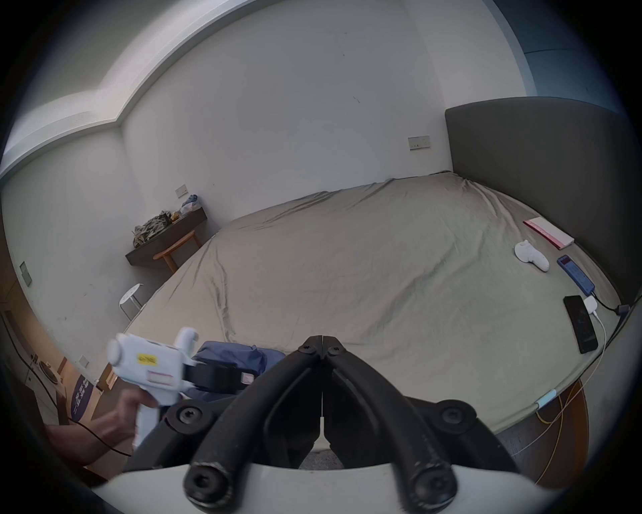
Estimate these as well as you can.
Report the depth value at the spot at pixel (446,159). I need it in metres. Use a full sentence.
=> The camera is separated from the spot at pixel (446,159) by 1.16 m.
Along the viewing direction, how far away is the spot at pixel (385,170) in metres? Use a full sentence.
=> From where the picture was taken, the spot at pixel (385,170) is about 1.30 m away.
I'd like the distance from the camera to the spot at pixel (181,237). I need it in metres. Use a full sentence.
=> Measured from the camera, the spot at pixel (181,237) is 1.36 m away.
Say how far the spot at pixel (301,140) is from the spot at pixel (417,167). I need it in metres. Use a full sentence.
=> The real-world distance between the spot at pixel (301,140) and the spot at pixel (417,167) is approximately 0.91 m.
